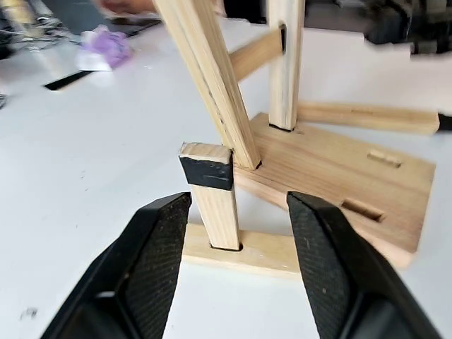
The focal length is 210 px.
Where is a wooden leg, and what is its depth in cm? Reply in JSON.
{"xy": [287, 12], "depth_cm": 22.8}
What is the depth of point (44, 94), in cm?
50.3
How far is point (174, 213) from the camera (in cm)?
8.2
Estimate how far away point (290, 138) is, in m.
0.29
